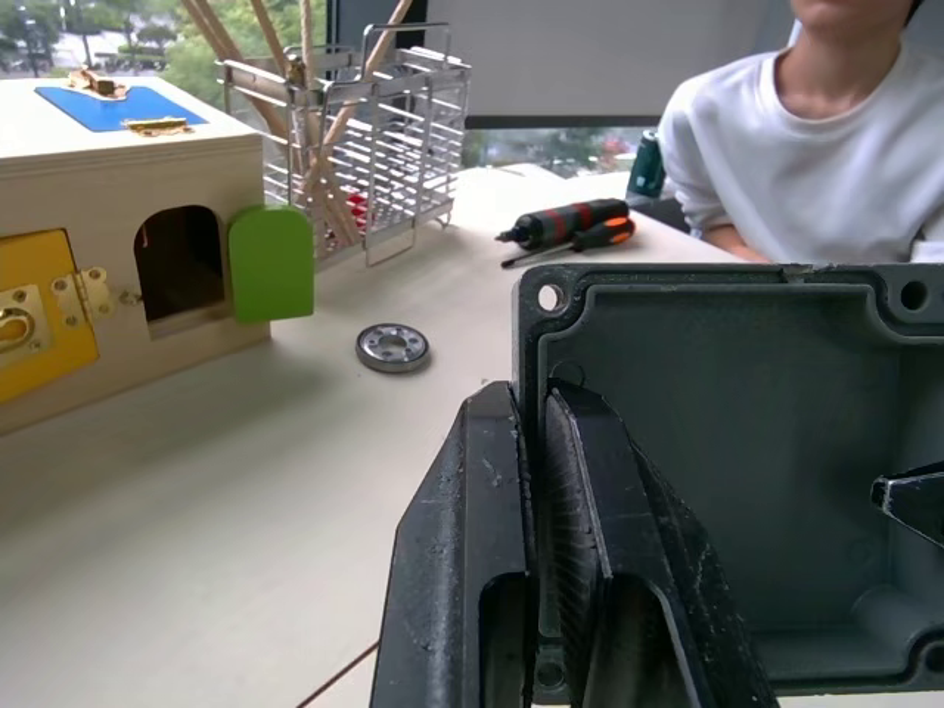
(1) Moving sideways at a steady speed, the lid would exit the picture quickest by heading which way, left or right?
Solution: Right.
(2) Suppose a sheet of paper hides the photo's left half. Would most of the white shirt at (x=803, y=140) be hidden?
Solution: No.
